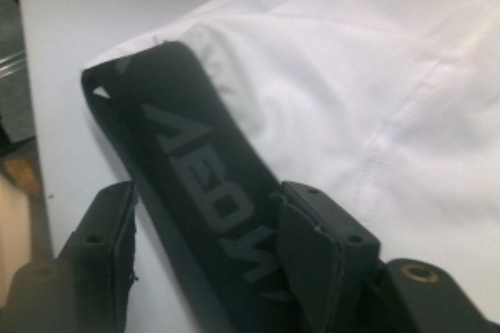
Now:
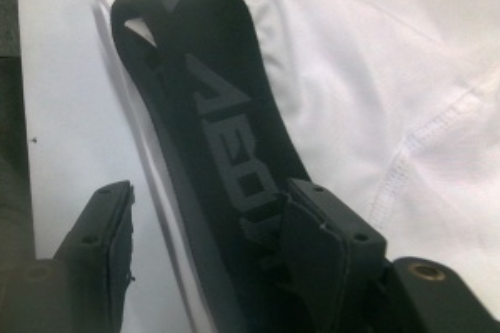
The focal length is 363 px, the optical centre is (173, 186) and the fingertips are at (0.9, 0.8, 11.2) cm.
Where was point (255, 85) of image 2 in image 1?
[214, 115]
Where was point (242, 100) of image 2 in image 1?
[204, 132]
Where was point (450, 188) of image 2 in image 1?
[440, 164]
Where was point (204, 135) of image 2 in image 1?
[173, 171]
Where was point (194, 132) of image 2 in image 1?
[164, 169]
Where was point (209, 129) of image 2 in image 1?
[177, 164]
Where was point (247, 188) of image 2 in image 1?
[222, 210]
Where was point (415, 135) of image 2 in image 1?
[390, 121]
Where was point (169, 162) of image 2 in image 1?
[146, 201]
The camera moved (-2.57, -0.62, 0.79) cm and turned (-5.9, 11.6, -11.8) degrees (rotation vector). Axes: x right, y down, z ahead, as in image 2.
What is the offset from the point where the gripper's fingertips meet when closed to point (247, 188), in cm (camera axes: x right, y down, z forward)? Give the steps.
Same point in image 1: (222, 210)
Lens distortion: small
With the camera's turn undone = (222, 210) rotated by (5.9, -11.6, 11.8) degrees = (147, 175)
Shift in x = 147 - 247 = -100 px
Pixels from centre = 147 - 173 = -26 px
Depth = (focal length * move right - pixels from centre * move ahead) / shift = (363 * (-2.57) - (-26) * 0.79) / (-100) = (-932.91 - (-20.54)) / (-100) = -912.37 / (-100) = 9.1 cm
Right of the camera = (x - centre x) * depth / focal length = (247 - 173) * 9.1 / 363 = 1.9 cm
Down from the camera = (y - centre y) * depth / focal length = (188 - 186) * 9.1 / 363 = 0.1 cm
Offset = (right, down, depth) - fingertips = (1.9, 0.1, 9.1) - (0.9, 0.8, 11.2) = (1.0, -0.7, -2.1) cm
Between the fingers? maybe
